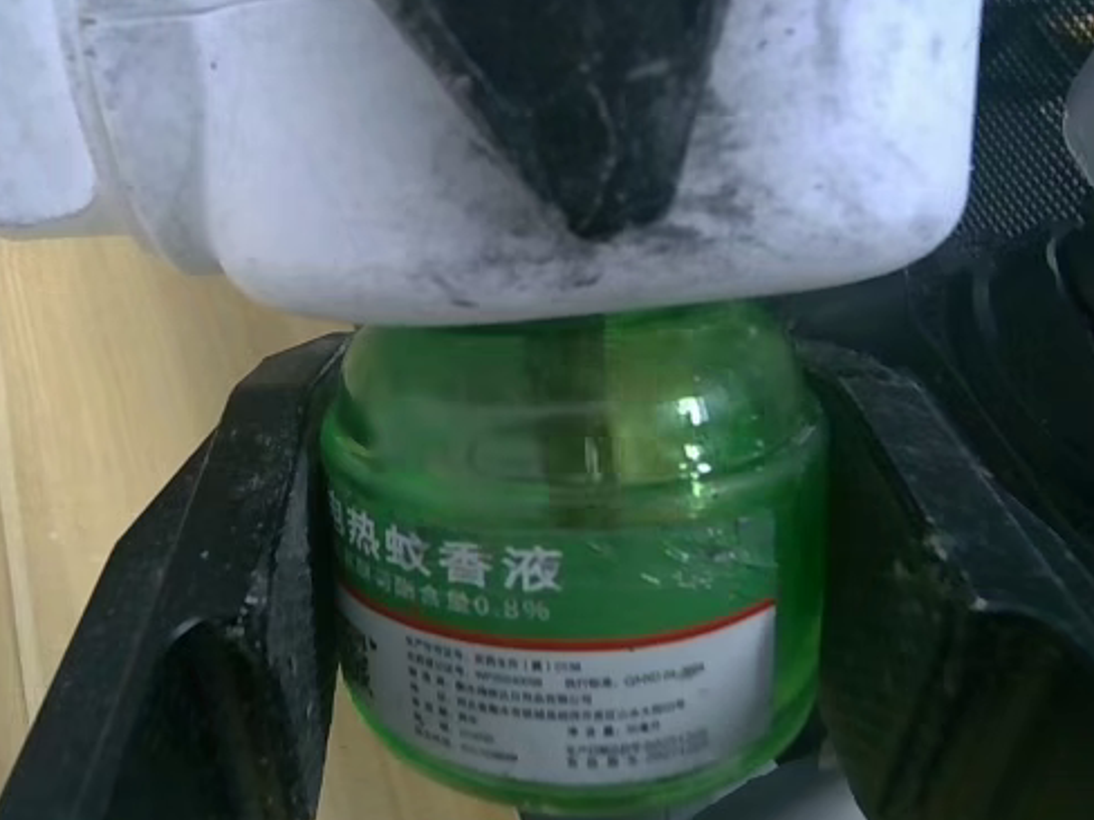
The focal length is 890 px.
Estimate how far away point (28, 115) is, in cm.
6.4
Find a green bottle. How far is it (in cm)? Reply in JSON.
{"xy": [579, 505], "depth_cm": 6.1}
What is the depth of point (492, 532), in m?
0.06
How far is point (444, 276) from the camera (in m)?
0.06
